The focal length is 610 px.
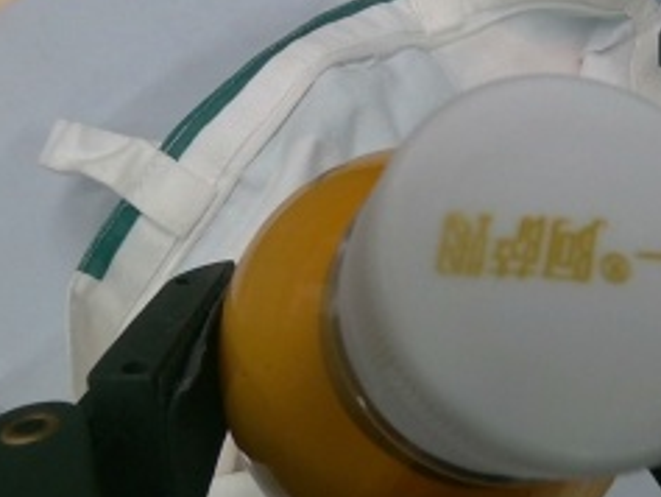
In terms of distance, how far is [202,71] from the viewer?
0.345 m

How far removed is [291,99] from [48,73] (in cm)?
16.8

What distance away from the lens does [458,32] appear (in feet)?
1.026

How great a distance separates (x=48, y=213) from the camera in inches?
12.41

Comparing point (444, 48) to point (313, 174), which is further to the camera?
point (444, 48)

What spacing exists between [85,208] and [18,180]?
37mm

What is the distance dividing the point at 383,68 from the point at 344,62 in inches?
0.91

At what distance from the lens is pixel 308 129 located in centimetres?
22.9

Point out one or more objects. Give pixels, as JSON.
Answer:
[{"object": "orange bottle", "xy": [327, 420]}]

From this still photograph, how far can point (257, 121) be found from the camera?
0.789 ft

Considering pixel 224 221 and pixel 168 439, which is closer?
pixel 168 439

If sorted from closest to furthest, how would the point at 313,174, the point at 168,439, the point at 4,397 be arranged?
the point at 168,439 < the point at 313,174 < the point at 4,397

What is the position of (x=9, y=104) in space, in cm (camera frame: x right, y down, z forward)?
(-16.9, -7.6, 32.8)

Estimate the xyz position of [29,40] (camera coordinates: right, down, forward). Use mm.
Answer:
(-163, -113, 339)

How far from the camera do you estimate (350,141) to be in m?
0.242

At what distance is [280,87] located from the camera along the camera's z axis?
0.802 feet

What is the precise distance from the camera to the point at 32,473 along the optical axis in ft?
0.197

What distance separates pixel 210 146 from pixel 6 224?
0.141 meters
